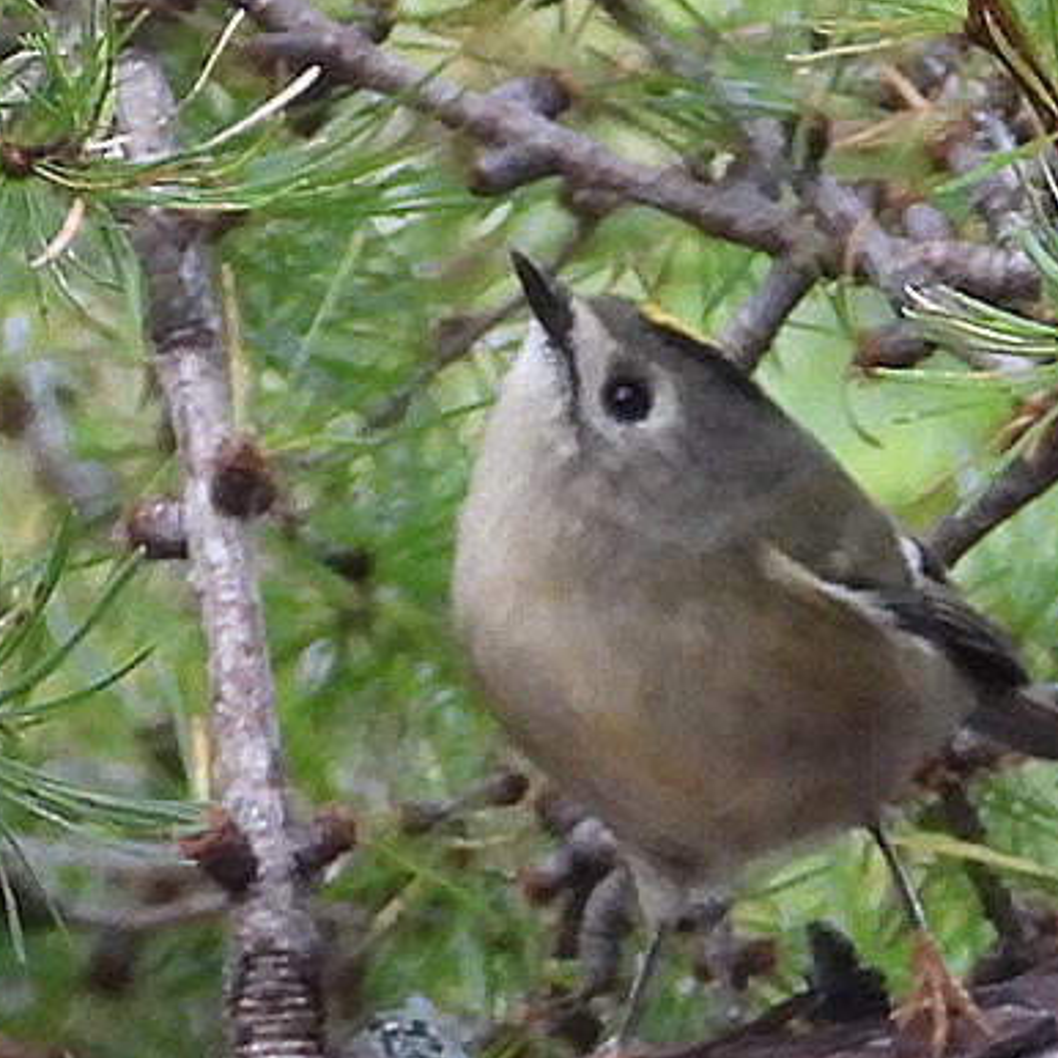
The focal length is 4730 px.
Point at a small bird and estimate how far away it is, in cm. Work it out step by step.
Pixel: (708, 629)
Endpoints: (519, 259), (946, 1031)
Apparent span = sqrt((946 - 519)**2 + (1031 - 259)**2) = 882 px
Real span ~ 8.7 cm
Distance = focal length * real span / apparent span = 4730 * 8.7 / 882 = 46.7 cm
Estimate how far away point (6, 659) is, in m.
0.374
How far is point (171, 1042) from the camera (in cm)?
46.3
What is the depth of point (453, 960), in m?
0.471
